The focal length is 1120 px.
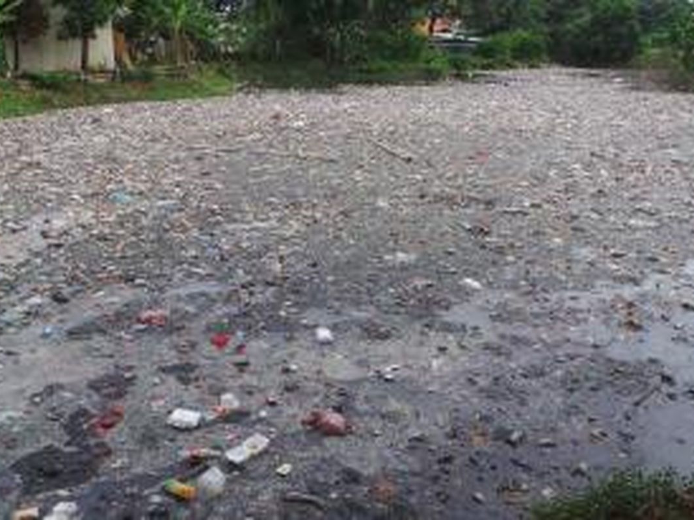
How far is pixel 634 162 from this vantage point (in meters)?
14.1

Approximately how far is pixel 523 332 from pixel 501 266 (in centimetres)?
147

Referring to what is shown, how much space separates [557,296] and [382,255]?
157cm

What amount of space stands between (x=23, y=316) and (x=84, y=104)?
587 inches

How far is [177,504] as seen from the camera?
507 cm

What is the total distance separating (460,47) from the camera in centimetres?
4260

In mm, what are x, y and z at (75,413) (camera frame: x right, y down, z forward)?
(-1464, 825, 6044)

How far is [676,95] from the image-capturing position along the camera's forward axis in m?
27.1

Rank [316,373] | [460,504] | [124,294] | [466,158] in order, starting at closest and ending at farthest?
[460,504] < [316,373] < [124,294] < [466,158]

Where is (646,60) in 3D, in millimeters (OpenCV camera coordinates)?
(10993, -7309, 41179)

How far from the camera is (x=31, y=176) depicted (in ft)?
40.7

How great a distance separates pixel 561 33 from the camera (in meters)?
45.0

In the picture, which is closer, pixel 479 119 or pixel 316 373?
pixel 316 373

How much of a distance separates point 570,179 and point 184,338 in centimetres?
662

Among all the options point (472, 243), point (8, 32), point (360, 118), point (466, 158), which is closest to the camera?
point (472, 243)

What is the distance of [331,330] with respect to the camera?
741 cm

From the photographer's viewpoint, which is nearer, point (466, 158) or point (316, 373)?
point (316, 373)

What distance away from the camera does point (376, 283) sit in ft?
27.7

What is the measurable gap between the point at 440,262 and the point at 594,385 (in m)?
2.51

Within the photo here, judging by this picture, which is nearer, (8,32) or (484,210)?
(484,210)

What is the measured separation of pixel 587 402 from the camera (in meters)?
6.41

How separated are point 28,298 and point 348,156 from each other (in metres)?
6.58

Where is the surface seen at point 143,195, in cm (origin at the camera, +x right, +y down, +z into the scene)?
(-207, -66, 1143)
